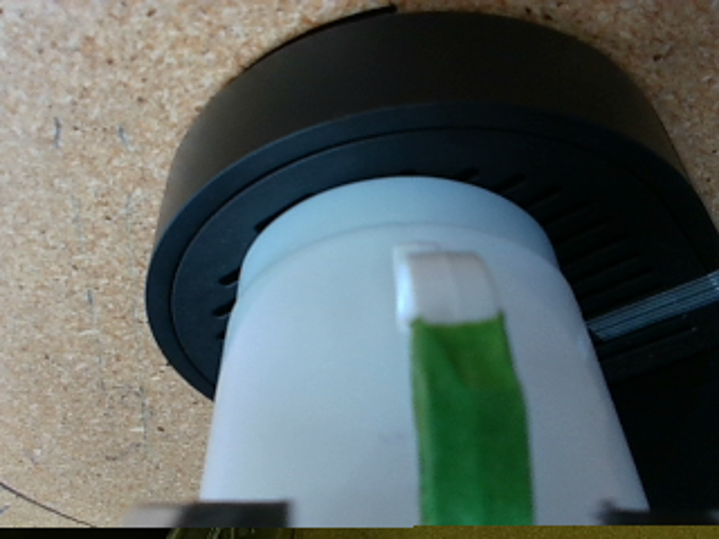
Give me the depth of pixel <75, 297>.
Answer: ~18.6 cm.
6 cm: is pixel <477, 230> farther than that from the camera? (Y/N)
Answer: Y.
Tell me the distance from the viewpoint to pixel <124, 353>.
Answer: ~20.7 cm.
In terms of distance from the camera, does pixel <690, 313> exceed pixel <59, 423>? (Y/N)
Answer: N.
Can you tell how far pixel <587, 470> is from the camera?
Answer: ~9.4 cm.
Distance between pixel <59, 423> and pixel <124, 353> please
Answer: ~5.3 cm.
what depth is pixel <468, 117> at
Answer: ~10.8 cm.
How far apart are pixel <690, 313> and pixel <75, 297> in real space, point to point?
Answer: ~15.3 cm.
